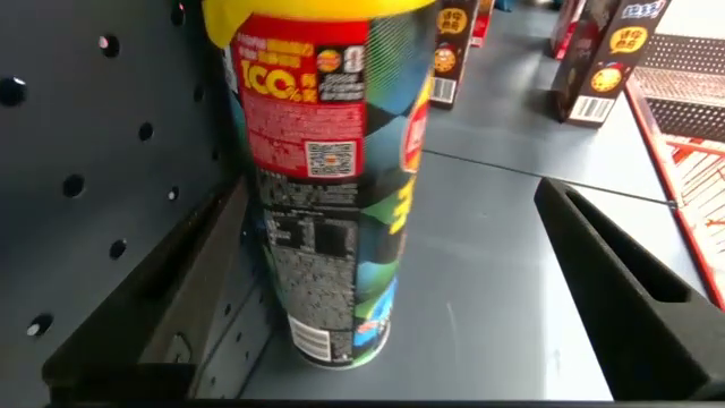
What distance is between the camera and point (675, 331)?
6.9 cm

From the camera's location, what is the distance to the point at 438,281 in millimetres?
253

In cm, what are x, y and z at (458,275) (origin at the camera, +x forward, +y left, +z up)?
(25.7, -6.6, -4.6)

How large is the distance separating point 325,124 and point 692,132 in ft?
2.833

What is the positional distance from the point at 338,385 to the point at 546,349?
0.127 meters

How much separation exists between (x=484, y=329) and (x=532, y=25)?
634 mm

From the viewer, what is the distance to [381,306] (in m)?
0.188

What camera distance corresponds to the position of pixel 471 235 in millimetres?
285

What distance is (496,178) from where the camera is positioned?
335 mm

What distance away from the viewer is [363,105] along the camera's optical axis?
101 mm

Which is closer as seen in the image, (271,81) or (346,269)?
(271,81)

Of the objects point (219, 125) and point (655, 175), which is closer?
point (219, 125)

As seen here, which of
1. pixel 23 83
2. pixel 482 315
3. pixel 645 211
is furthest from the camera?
pixel 645 211

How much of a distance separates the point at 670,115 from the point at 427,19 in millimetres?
811

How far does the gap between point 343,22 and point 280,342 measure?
195mm

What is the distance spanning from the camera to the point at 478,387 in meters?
0.205

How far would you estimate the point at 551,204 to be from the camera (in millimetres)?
113

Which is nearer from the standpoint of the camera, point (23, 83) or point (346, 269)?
point (23, 83)

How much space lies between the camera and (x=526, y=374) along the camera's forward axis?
0.211m

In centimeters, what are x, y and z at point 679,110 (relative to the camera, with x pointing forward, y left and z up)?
(66.7, -57.7, 18.0)

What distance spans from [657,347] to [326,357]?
168 mm

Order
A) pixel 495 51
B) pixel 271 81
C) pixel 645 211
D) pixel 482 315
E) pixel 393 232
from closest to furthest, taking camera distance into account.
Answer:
pixel 271 81 < pixel 393 232 < pixel 482 315 < pixel 645 211 < pixel 495 51

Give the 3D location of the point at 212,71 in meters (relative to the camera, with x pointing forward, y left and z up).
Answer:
(0.118, 0.048, 0.044)
